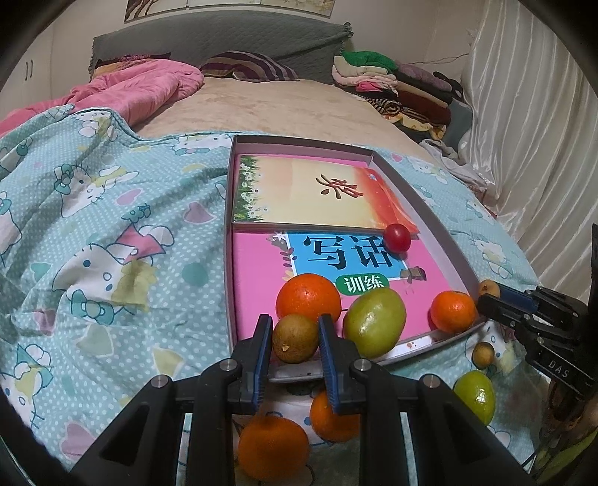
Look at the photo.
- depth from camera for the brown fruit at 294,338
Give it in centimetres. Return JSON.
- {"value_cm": 10}
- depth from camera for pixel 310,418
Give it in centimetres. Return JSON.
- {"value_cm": 11}
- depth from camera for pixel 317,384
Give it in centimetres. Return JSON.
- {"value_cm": 13}
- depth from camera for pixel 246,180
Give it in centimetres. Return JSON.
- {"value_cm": 24}
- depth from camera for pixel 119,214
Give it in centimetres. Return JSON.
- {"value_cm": 18}
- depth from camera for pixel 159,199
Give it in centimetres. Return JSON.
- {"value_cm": 18}
